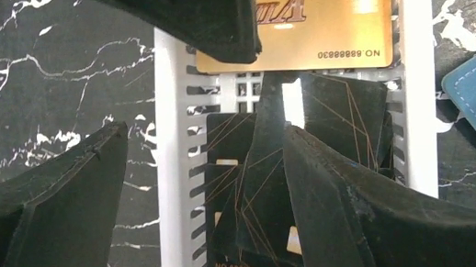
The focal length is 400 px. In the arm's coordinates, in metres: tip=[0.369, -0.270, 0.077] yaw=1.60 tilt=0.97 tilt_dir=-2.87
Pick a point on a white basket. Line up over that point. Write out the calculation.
White basket: at (191, 94)
Where the gripper would land: (237, 126)
Offset right in the picture ~ -0.021 m
Offset up in the picture ~ 0.017 m
Picture right, in the arm's axes = (cos(yaw), sin(yaw)) = (cos(1.60), sin(1.60)) = (-0.029, 1.000)
Picture up, in the arm's axes = (-sin(yaw), cos(yaw)) = (-1.000, -0.029)
Move = offset right * picture right + offset up * picture up = -0.021 * (-0.029, 1.000) + 0.017 * (-1.000, -0.029) = (-0.016, -0.021) m
Target = tip + move = (0.369, -0.270) + (-0.016, -0.021) = (0.353, -0.291) m
Length of the move = sqrt((-0.016)**2 + (-0.021)**2) = 0.026 m
Already lined up (within 0.02 m)? 0.026 >= 0.02, so no
